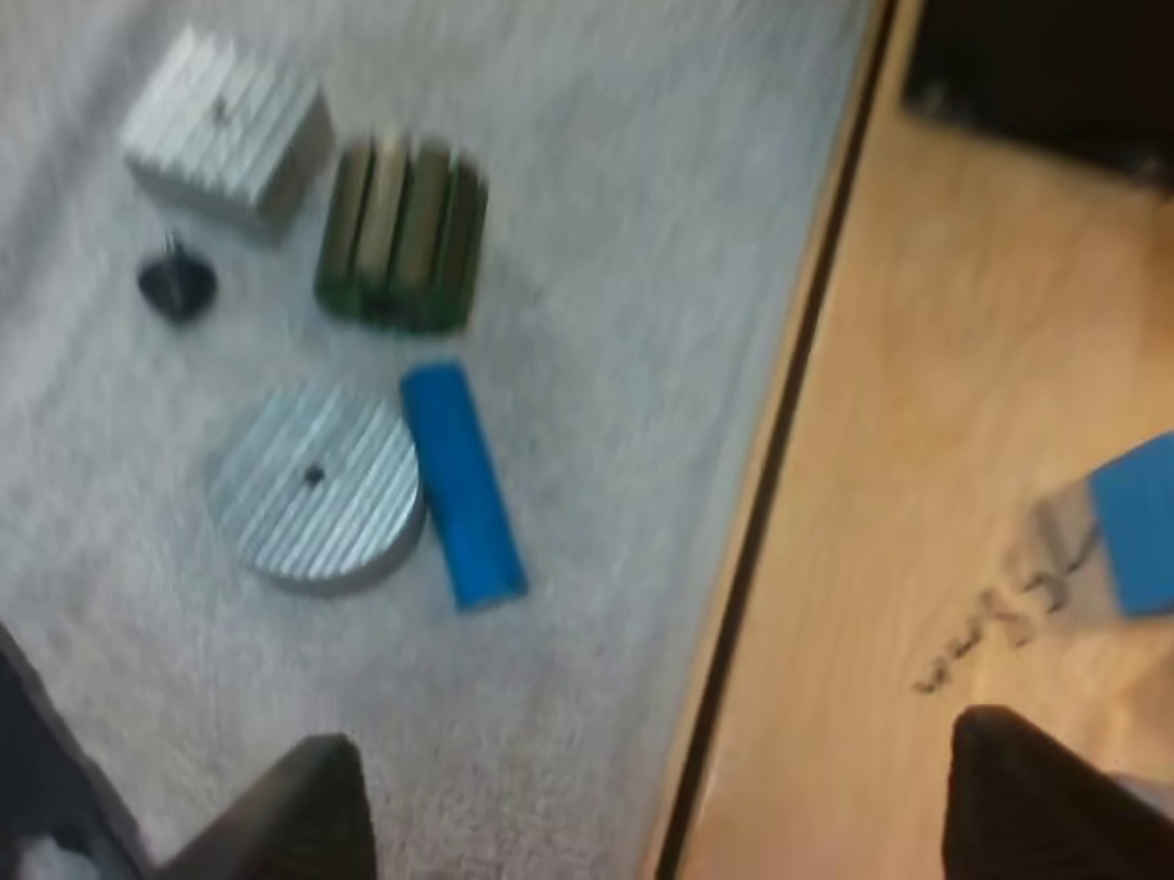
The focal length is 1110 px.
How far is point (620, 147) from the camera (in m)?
0.322
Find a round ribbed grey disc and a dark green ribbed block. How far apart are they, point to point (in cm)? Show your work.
Round ribbed grey disc: at (316, 499), depth ≈ 25.4 cm
Dark green ribbed block: at (400, 242), depth ≈ 27.3 cm
Difference in the image plane ≈ 6.4 cm
Depth difference = 27.3 − 25.4 = 1.9 cm
Total distance = √(difference in the image plane² + depth difference²) = √(6.4² + 1.9²) = 6.7 cm
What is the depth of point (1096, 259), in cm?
32.6
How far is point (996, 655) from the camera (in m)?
0.286
